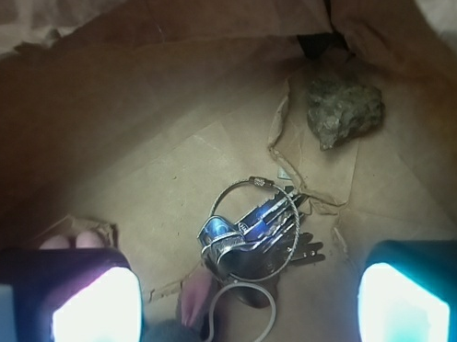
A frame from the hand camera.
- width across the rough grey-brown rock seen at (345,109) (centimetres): 3.4
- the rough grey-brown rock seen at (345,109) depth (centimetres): 13.0
